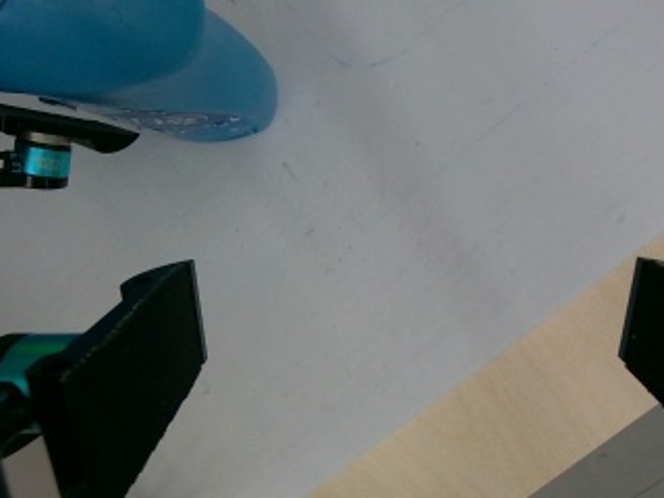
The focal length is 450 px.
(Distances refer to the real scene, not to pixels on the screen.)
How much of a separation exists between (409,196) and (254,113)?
0.355 ft

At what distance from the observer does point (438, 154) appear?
282mm

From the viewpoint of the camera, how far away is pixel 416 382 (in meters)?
0.305

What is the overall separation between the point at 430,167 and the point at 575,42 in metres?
0.118

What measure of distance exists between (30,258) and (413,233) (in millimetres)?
249

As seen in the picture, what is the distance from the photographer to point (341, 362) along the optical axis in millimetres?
305

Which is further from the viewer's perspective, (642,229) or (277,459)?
(277,459)

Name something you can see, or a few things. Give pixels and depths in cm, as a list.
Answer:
- bottle (133, 63): 13.3 cm

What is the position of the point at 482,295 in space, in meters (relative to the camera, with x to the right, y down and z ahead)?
(0.100, 0.031, 0.295)

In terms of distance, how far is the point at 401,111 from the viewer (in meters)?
0.279

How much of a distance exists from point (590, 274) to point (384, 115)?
0.173 m

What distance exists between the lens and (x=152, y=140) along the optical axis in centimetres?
28.9

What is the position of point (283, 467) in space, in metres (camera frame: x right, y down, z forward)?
(-0.034, 0.154, 0.319)

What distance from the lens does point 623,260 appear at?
0.946ft

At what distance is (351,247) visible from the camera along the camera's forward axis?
293 mm

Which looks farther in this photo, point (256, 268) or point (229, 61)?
point (256, 268)

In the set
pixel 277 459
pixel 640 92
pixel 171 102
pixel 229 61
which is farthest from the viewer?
pixel 277 459

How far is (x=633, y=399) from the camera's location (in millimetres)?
320
